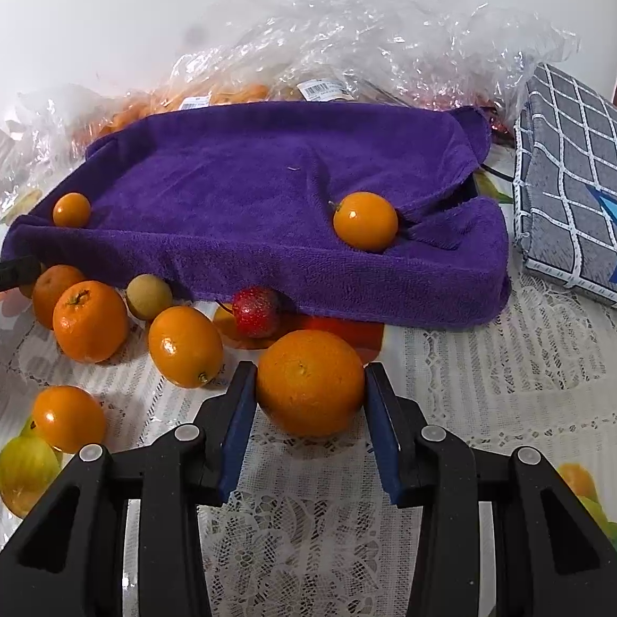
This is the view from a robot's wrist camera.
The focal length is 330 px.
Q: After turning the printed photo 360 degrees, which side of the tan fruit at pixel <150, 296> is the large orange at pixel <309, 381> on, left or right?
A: right
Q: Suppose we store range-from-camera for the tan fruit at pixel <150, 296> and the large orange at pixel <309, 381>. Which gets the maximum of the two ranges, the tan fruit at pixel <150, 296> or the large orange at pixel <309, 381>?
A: the tan fruit
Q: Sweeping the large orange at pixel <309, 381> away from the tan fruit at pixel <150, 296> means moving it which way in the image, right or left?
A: right
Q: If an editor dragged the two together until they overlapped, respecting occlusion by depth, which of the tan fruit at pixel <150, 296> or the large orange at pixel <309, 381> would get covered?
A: the tan fruit
